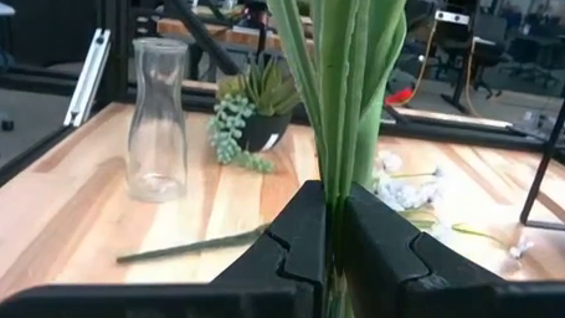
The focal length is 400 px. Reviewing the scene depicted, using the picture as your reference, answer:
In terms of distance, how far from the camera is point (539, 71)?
14.963 feet

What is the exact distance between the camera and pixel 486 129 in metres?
0.696

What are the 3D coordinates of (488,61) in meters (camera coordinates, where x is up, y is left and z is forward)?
(1.159, -2.453, 4.584)

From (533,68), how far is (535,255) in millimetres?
5141

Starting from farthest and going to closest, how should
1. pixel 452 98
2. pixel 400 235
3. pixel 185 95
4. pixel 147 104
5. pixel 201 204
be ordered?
pixel 452 98, pixel 185 95, pixel 201 204, pixel 147 104, pixel 400 235

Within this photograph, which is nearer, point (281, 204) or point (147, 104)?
point (147, 104)

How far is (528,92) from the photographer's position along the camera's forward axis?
4.656 m

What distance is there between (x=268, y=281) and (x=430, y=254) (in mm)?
27

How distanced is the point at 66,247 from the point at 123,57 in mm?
361

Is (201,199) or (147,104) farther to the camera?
(201,199)

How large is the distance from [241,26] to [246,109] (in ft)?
3.926

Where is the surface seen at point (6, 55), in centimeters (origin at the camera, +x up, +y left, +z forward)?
(16.6, 44.0, 64.9)

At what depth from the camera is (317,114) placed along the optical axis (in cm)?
10.1

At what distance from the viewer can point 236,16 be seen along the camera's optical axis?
1.665m

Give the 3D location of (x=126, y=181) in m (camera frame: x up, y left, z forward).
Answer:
(-0.022, 0.155, 0.409)

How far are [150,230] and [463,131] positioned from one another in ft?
1.795

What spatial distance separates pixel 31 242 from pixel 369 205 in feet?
1.008

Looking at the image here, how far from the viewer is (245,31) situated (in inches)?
60.37

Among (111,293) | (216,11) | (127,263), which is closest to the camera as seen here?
(111,293)

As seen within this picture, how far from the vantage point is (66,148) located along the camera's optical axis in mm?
456

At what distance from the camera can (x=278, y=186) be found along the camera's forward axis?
1.453 ft

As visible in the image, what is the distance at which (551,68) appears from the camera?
14.881 ft
